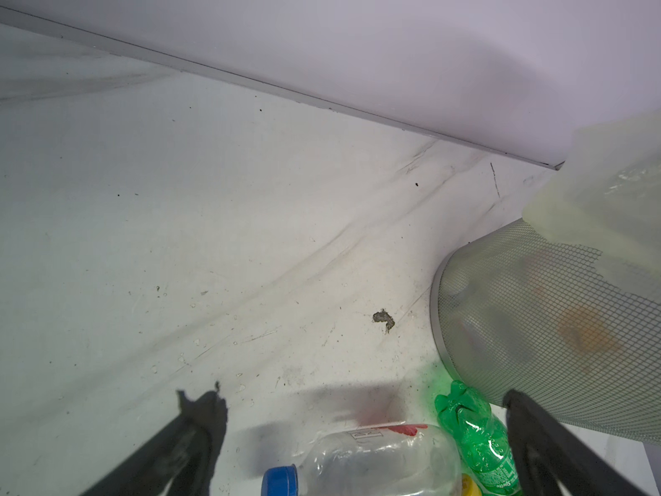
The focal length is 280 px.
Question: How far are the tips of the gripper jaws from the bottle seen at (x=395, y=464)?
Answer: 20 centimetres

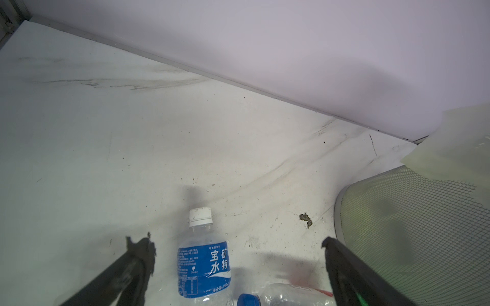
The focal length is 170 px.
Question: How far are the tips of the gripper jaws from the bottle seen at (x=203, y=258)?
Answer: 13 centimetres

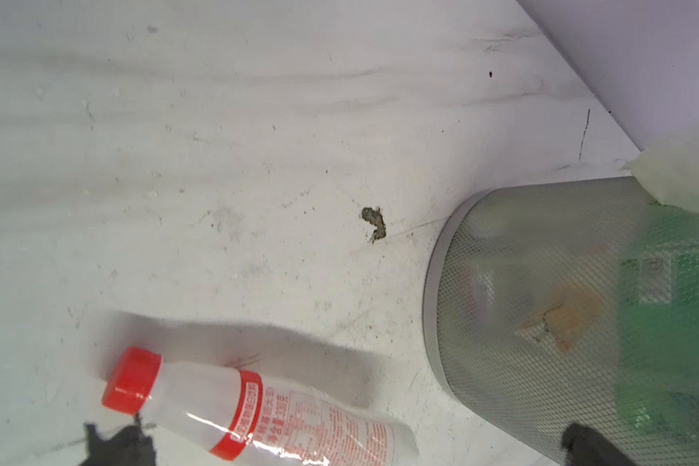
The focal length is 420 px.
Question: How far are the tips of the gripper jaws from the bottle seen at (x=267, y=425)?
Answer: 16 centimetres

